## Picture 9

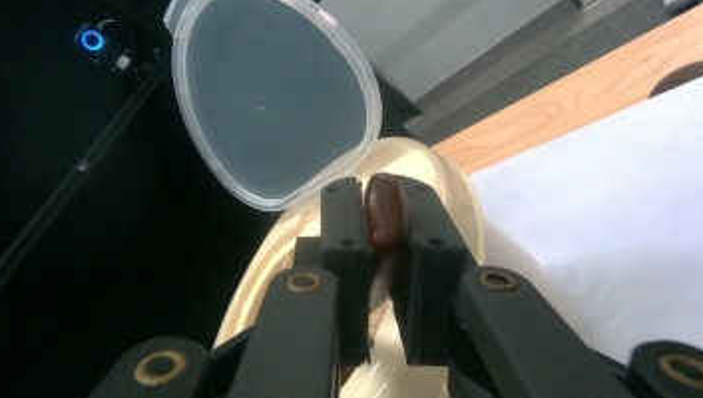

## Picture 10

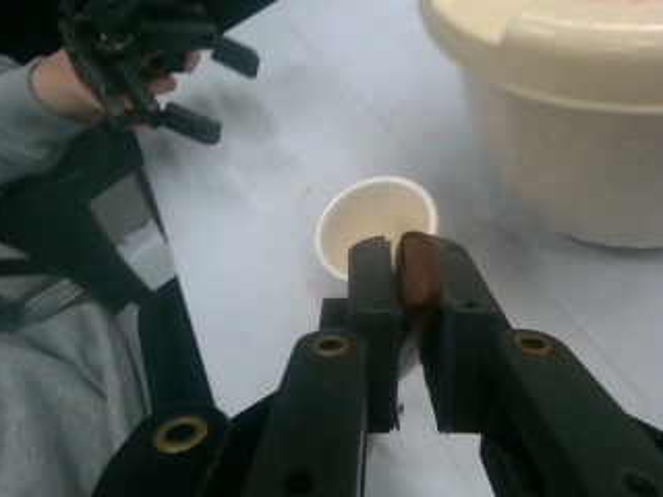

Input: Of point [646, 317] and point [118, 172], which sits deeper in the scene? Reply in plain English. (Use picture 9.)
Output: Point [118, 172].
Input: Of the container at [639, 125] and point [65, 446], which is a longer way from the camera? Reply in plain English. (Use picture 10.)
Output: Point [65, 446] is farther.
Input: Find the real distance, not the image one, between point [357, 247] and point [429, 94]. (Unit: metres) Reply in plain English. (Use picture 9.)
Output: Approximately 2.15 metres.
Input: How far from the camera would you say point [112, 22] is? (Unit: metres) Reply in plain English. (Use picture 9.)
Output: I'd estimate 1.31 metres.
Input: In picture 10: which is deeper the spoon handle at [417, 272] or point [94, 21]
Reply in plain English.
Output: I think point [94, 21].
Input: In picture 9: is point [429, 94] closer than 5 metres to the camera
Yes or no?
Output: Yes.
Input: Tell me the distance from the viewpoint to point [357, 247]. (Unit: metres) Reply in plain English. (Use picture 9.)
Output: I'd say 0.08 metres.
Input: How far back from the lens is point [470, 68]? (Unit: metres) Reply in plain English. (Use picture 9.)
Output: 1.96 metres, roughly.
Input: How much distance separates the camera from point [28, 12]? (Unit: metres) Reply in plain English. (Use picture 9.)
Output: Maybe 1.17 metres.
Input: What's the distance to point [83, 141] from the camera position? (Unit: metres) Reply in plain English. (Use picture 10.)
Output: 0.46 metres, roughly.
